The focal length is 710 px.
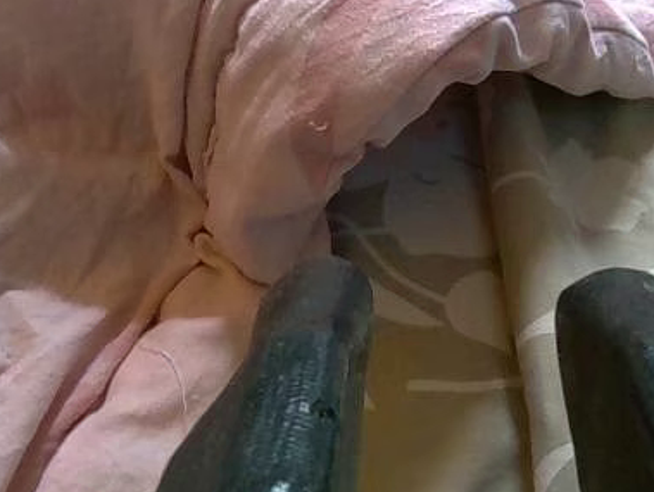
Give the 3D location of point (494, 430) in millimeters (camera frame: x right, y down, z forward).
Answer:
(50, 56, 204)

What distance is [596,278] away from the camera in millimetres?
93

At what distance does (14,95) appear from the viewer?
205 mm

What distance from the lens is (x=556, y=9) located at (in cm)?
18.3

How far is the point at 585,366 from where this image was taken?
0.284 feet

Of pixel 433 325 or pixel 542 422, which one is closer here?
pixel 542 422

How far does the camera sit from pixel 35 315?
20.7 centimetres

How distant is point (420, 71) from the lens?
0.538ft

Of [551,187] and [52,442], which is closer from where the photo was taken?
[52,442]

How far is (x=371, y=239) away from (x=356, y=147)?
6.6cm

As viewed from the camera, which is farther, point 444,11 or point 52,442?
point 52,442

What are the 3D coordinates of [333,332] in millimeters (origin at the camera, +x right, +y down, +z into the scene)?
(1, 10, 77)

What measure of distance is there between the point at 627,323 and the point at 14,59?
18.4 cm

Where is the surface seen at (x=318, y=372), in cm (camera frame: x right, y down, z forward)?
(-0.1, 1.2, 6.8)

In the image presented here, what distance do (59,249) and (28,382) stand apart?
3.9 centimetres

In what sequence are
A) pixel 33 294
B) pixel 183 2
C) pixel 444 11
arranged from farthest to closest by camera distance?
pixel 33 294 > pixel 183 2 > pixel 444 11

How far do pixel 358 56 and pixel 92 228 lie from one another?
3.83 inches

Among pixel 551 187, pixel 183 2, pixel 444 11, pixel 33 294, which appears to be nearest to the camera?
pixel 444 11

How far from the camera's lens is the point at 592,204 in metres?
0.248

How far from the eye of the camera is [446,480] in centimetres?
20.3

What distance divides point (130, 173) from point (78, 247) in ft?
0.087

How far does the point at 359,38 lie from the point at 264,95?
28 mm

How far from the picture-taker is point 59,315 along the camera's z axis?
0.209 m
